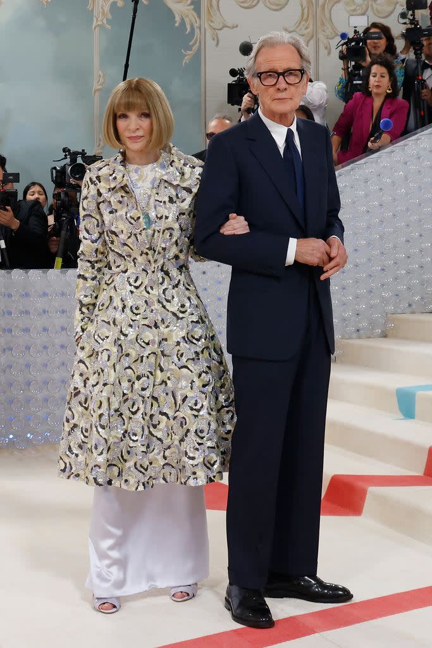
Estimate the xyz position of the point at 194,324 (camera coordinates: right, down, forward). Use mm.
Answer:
(-62, 3, 2428)

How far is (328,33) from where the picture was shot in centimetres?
748

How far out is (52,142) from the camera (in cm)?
704

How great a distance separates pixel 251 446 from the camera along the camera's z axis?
232 cm

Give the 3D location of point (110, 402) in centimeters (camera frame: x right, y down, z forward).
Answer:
(-30, 22, 237)

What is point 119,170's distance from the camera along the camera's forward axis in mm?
2412

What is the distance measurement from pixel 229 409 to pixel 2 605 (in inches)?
34.5

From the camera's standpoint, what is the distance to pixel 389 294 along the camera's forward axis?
16.9 ft

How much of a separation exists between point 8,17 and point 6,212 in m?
2.71

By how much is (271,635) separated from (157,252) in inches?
43.1

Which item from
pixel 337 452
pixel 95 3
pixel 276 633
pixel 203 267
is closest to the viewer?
pixel 276 633

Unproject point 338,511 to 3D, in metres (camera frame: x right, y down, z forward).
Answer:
(0.48, 0.74, 3.35)

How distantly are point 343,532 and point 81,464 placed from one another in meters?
1.15

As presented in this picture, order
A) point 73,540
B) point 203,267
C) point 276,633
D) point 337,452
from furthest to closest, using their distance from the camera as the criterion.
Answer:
point 203,267, point 337,452, point 73,540, point 276,633

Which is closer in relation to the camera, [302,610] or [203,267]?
[302,610]

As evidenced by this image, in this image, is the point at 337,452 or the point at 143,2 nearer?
the point at 337,452

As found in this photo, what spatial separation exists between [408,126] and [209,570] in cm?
382

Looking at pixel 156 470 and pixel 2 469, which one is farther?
pixel 2 469

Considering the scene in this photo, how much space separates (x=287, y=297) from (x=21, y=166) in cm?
518

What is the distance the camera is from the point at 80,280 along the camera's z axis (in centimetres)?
249

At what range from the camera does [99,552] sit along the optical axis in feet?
8.02

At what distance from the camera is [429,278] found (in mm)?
5211

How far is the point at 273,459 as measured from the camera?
7.62 ft
